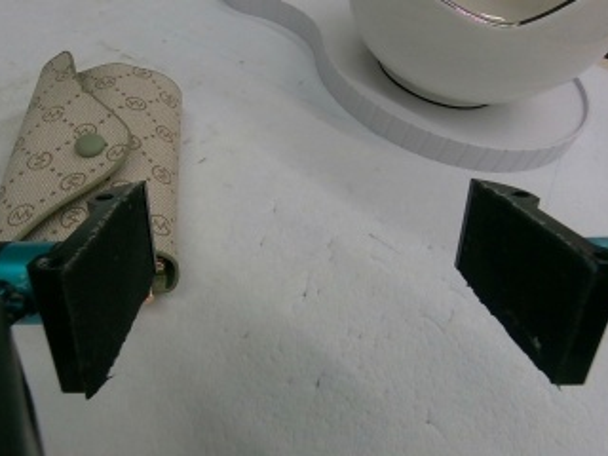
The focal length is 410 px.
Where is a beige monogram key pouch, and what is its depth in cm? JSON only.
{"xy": [101, 124], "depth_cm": 15.0}
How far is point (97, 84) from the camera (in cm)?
17.2
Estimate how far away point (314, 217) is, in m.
0.18
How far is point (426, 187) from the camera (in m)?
0.20
